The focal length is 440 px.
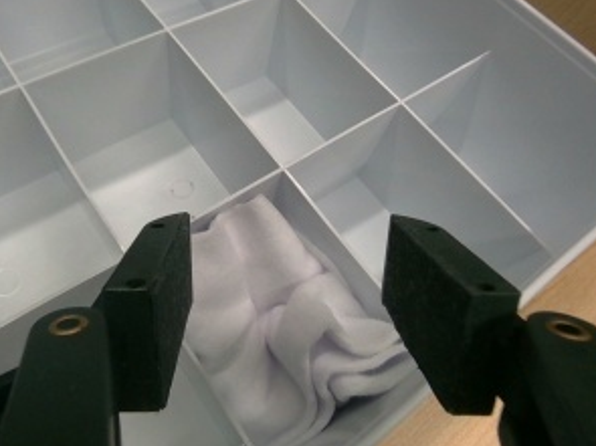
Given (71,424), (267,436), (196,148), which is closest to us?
(71,424)

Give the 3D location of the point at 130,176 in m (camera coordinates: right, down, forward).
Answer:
(-0.109, -0.030, 0.273)

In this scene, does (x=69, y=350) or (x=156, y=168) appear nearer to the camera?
(x=69, y=350)

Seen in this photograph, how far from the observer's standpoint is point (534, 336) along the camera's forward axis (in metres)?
0.070

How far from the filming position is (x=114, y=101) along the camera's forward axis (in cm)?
25.2

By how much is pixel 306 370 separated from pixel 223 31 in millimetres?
206

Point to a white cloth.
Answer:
[287,317]

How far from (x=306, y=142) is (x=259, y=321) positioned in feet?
0.488

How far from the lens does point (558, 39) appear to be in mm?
253

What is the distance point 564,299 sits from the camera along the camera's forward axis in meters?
0.328

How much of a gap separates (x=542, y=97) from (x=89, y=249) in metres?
0.278

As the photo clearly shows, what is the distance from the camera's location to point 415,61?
31.7cm

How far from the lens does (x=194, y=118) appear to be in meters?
0.270

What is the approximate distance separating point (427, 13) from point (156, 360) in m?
0.295

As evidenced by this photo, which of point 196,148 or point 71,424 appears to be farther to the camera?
point 196,148

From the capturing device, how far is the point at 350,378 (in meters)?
0.197

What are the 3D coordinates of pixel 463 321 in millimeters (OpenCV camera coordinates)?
(27, 16, 76)

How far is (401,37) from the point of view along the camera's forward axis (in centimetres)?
31.6
